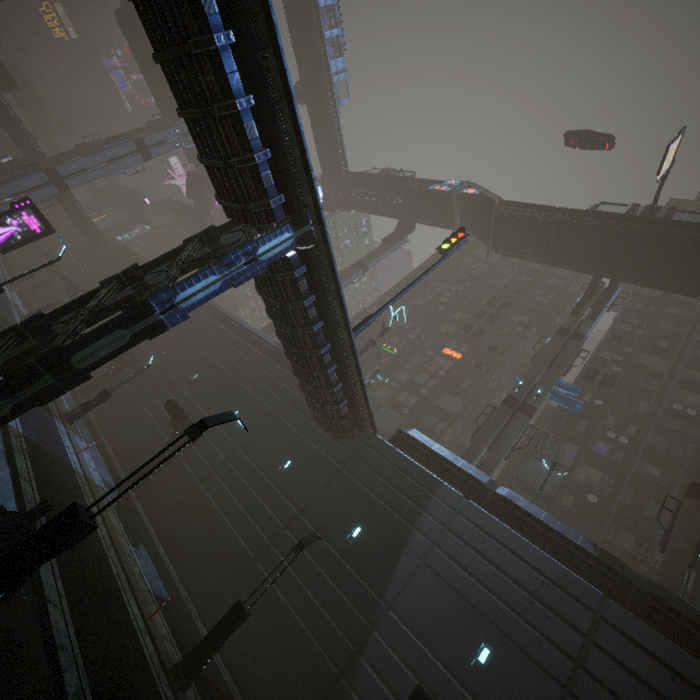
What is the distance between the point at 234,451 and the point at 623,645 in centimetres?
1970

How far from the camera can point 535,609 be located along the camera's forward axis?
13562mm

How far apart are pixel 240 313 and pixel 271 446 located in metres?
50.9

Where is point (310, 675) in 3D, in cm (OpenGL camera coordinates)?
(-154, -1254, -1349)

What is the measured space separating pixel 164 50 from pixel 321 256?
7205 mm

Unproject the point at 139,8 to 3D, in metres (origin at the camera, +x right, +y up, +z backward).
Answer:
(-5.49, 8.91, -9.12)

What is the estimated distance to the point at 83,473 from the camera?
16.4m

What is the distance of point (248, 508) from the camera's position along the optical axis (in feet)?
61.7

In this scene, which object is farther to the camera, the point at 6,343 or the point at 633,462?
the point at 633,462

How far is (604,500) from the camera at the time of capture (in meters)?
25.9

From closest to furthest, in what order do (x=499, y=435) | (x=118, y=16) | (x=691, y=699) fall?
(x=691, y=699) < (x=499, y=435) < (x=118, y=16)

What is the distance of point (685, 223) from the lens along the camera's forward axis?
86.1ft

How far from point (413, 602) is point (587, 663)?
6.15m

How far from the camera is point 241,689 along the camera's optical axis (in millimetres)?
13844

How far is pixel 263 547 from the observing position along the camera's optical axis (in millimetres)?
17219

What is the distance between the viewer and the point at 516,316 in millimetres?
42094

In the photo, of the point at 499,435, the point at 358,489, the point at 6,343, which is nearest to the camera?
the point at 6,343

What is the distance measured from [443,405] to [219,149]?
30.0 meters

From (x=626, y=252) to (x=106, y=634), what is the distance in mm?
39062

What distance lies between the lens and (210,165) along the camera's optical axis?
1141 centimetres

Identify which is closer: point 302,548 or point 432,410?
point 302,548

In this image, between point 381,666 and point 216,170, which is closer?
point 216,170

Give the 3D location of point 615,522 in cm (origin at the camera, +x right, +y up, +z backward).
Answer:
(1913, -1243, -2525)
